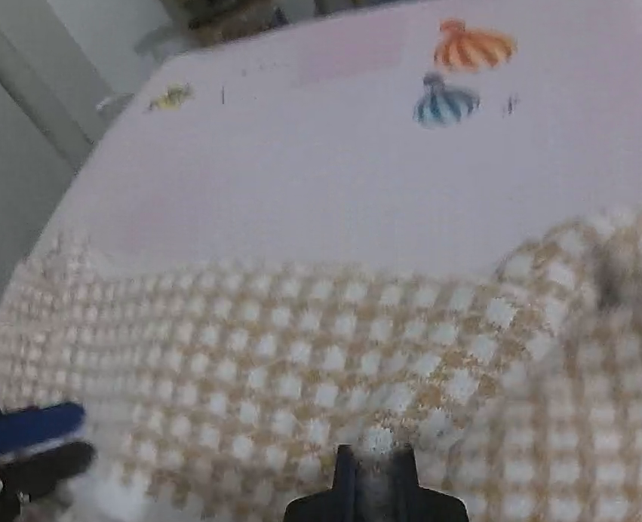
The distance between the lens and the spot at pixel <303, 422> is 0.134 meters.
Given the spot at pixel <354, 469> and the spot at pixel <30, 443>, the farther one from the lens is the spot at pixel <30, 443>.
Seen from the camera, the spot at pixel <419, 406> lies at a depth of 0.114 meters.
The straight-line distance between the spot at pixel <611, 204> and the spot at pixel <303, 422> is 0.153 meters.
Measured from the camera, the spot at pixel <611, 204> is 0.169 meters away.
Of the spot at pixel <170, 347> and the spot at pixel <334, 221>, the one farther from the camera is the spot at pixel <334, 221>.
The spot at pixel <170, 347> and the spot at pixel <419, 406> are 0.101 meters apart.
